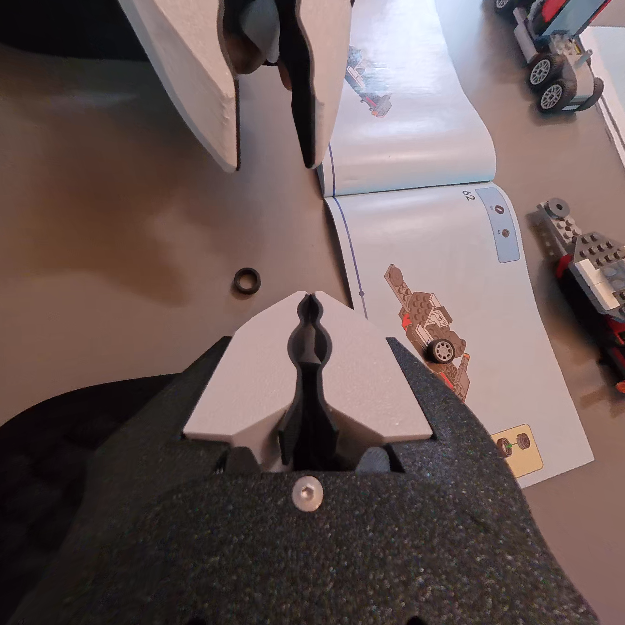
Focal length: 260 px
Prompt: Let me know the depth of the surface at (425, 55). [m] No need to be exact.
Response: ~0.21 m

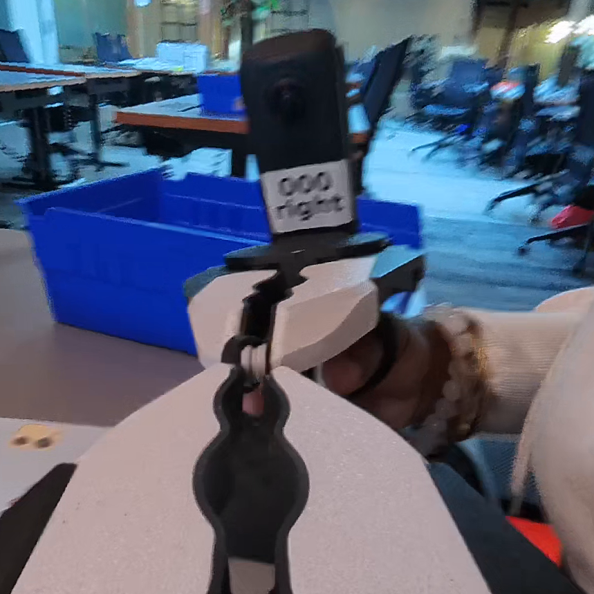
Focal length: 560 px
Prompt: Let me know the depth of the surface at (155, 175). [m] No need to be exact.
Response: ~0.61 m

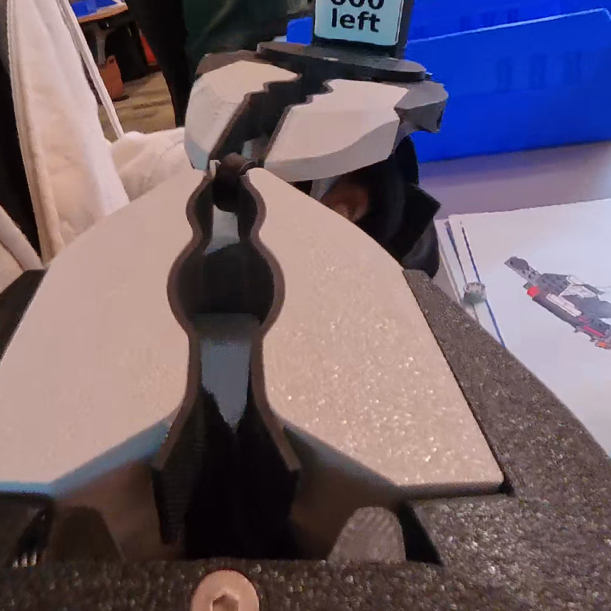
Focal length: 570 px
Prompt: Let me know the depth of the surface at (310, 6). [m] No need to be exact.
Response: ~0.86 m

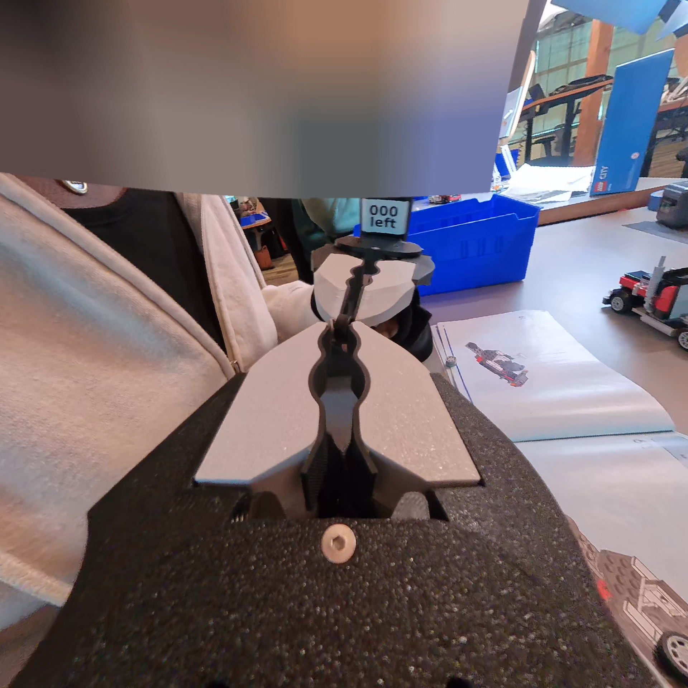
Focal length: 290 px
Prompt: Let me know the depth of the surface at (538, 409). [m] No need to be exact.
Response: ~0.23 m

